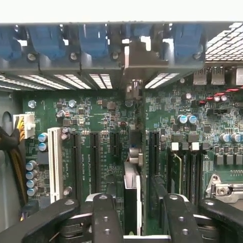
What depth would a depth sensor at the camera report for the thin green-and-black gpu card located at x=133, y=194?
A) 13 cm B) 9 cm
A

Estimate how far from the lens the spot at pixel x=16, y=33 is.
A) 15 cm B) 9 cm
B

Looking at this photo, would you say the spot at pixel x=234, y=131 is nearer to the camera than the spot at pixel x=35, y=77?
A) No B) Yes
A

